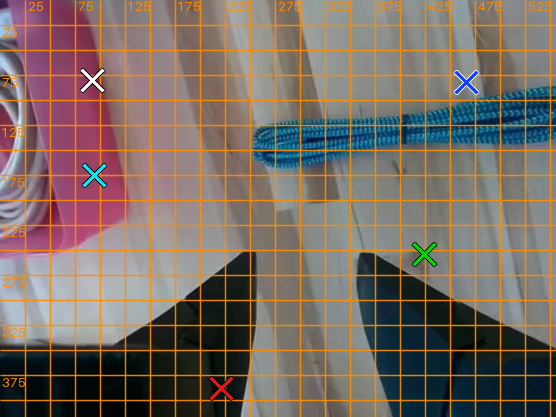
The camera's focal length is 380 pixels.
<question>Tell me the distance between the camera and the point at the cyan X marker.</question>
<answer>0.268 meters</answer>
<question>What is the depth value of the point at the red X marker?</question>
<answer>0.069 meters</answer>
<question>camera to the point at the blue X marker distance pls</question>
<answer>0.207 meters</answer>
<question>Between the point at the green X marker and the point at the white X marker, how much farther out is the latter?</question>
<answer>0.046 meters</answer>
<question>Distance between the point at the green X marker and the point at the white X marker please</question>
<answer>0.261 meters</answer>
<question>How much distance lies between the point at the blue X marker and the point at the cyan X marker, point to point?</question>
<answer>0.248 meters</answer>
